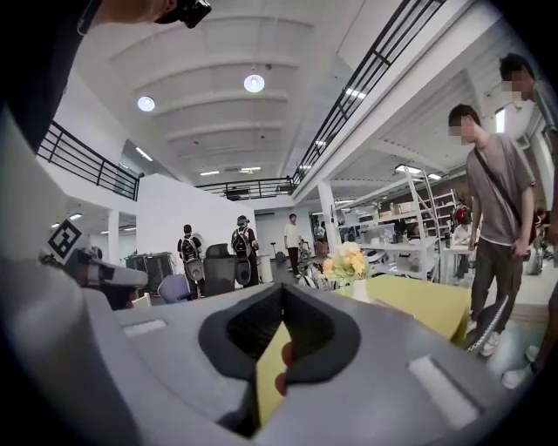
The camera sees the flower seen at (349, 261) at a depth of 0.42 m.
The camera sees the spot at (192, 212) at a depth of 3.29 m.
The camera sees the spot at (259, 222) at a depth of 5.95 m.
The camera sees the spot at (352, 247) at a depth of 0.45 m.
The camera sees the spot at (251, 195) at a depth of 5.85 m.
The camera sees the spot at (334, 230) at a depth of 3.02 m.
